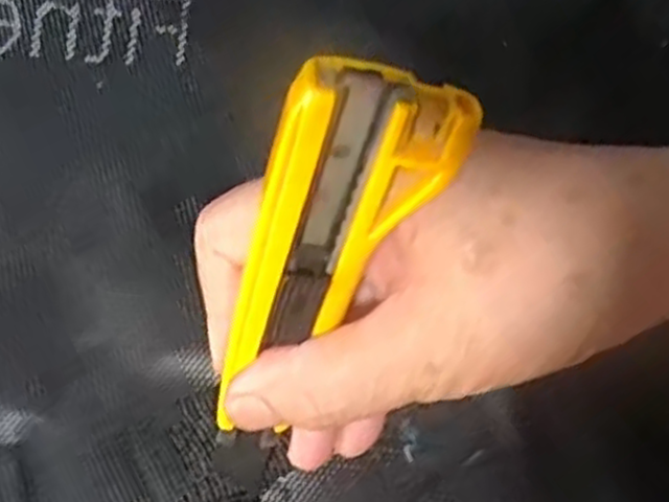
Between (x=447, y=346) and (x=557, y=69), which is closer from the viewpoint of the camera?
(x=447, y=346)

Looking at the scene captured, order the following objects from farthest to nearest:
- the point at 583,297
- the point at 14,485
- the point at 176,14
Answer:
1. the point at 176,14
2. the point at 14,485
3. the point at 583,297

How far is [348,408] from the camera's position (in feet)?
0.670

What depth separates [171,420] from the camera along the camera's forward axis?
27.4cm

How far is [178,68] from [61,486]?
0.518 feet

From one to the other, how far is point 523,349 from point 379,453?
100 millimetres

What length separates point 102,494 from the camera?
0.878 ft

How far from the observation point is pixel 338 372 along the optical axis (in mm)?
202

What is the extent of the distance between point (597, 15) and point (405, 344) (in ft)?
0.619

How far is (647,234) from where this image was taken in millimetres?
193

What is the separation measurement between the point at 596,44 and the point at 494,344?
17.4cm

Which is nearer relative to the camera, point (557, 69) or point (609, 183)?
point (609, 183)

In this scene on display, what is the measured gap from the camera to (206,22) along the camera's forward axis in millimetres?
306

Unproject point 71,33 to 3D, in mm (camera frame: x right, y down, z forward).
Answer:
(-101, -83, 302)

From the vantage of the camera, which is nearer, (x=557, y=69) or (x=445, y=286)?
(x=445, y=286)

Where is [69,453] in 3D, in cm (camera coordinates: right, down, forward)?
(-9.2, 7.0, 27.1)

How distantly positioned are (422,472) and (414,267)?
0.106 meters

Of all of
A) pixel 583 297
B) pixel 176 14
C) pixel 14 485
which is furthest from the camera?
pixel 176 14

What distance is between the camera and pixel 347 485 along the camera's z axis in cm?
27.4

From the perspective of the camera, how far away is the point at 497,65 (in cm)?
31.4

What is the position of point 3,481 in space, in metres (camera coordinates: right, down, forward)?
(-0.113, 0.078, 0.267)

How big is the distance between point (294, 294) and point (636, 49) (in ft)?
0.637

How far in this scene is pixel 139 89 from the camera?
301 mm
